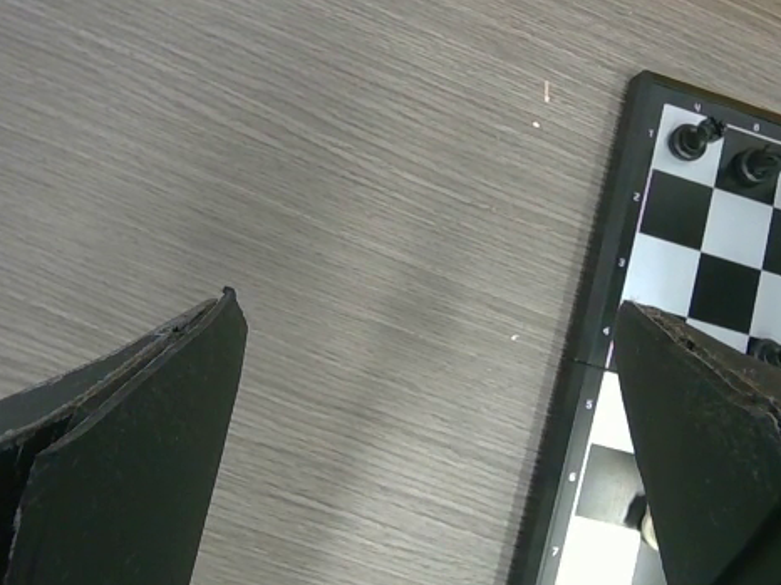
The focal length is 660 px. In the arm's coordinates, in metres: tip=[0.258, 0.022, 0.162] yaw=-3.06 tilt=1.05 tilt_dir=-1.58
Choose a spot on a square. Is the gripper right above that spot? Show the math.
Square: pixel (726, 285)
Going straight down, the gripper lands at: (386, 334)
Error right in the image ≈ 0.154 m
Error up in the image ≈ 0.021 m
Image right, in the arm's axes = (cos(yaw), sin(yaw)) = (cos(-3.06), sin(-3.06)) = (-0.997, -0.082)
Image up, in the arm's axes = (-sin(yaw), cos(yaw)) = (0.082, -0.997)
Move = error right × image right + error up × image up = 0.154 × (-0.997, -0.082) + 0.021 × (0.082, -0.997) = (-0.152, -0.034) m
Target = tip + move = (0.258, 0.022) + (-0.152, -0.034) = (0.106, -0.012) m
Length of the move = √((-0.152)² + (-0.034)²) = 0.156 m
Lined up (within 0.02 m)? 0.156 ≥ 0.02, so no
